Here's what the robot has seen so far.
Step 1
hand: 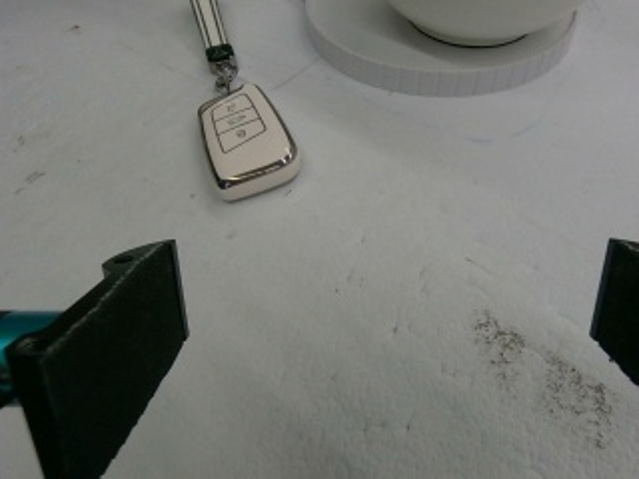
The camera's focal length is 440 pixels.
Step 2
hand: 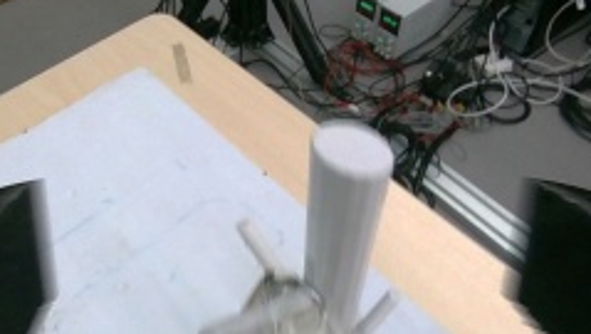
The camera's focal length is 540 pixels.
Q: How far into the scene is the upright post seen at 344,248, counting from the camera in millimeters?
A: 145 mm
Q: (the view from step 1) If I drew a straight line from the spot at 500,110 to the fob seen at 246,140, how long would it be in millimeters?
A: 131 mm
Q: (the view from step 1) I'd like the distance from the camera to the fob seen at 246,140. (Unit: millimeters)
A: 198 mm
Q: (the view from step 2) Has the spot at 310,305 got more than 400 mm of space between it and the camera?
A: no
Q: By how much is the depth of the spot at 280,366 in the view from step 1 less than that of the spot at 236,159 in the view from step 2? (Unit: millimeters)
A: 310 mm
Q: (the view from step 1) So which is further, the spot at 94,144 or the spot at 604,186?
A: the spot at 94,144
